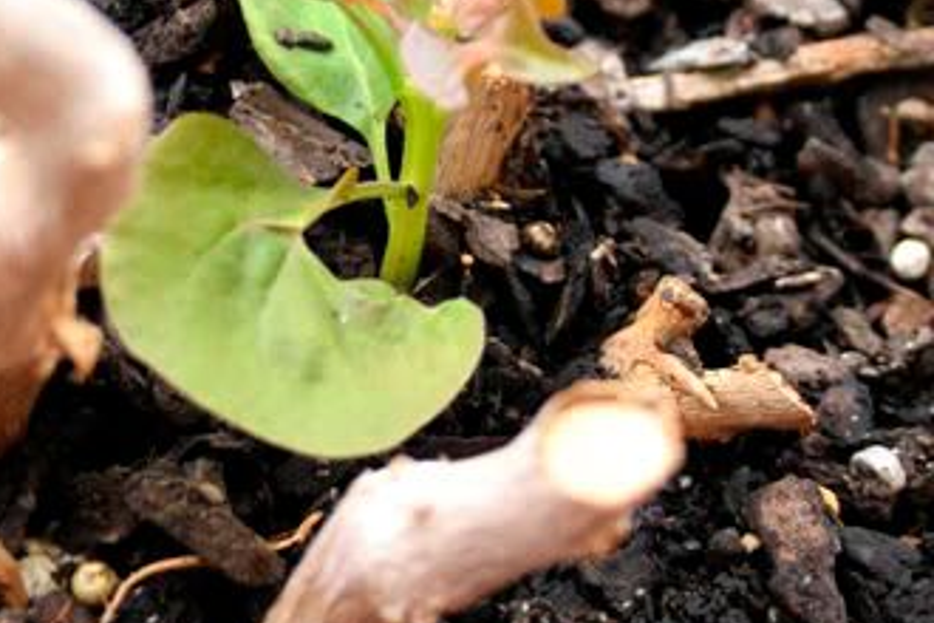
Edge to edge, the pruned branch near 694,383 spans one centimetre.
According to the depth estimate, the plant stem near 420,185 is twenty-six centimetres from the camera.
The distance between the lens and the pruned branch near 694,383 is twenty-six centimetres.
